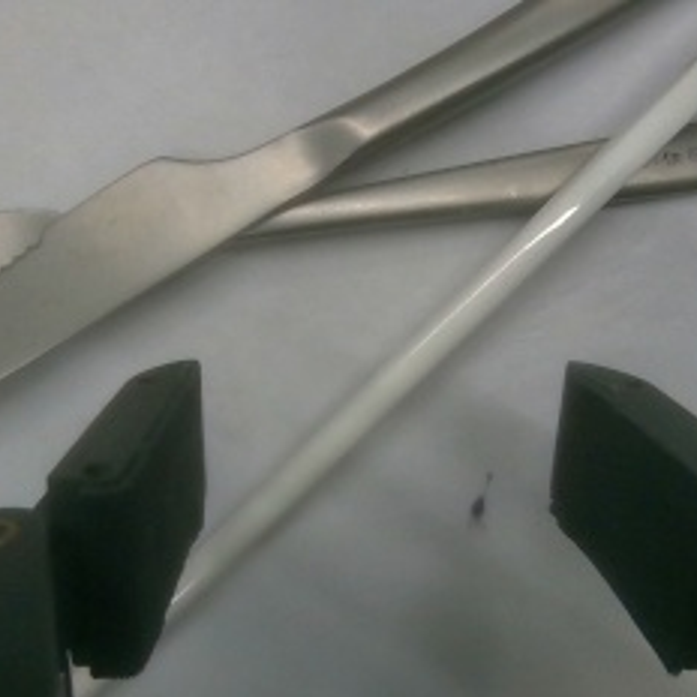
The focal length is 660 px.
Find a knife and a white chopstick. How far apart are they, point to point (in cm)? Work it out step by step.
Knife: at (178, 205), depth ≈ 11.9 cm
White chopstick: at (584, 193), depth ≈ 12.5 cm
Gap across the image ≈ 7.7 cm
Depth gap = 12.5 − 11.9 = 0.6 cm
Total distance = √(gap across the image² + depth gap²) = √(7.7² + 0.6²) = 7.7 cm
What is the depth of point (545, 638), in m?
0.12
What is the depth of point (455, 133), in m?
0.13
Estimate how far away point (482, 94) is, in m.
0.12
